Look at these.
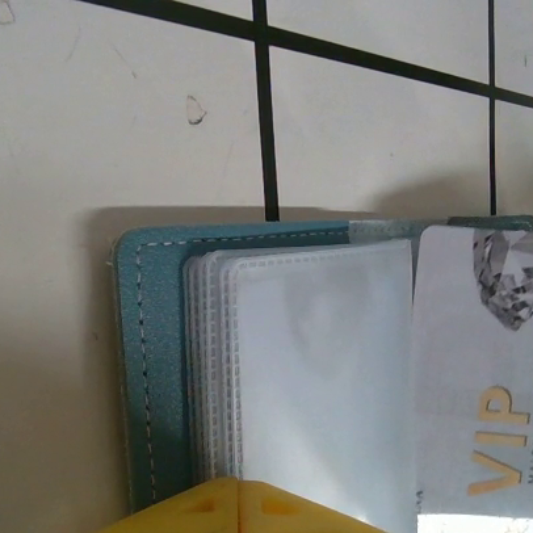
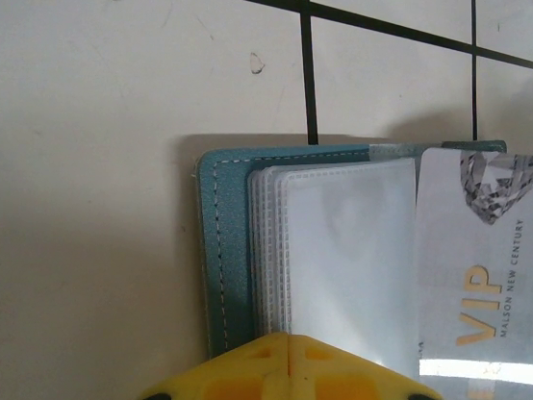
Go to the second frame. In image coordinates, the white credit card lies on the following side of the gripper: right.
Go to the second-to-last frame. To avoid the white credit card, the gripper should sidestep left.
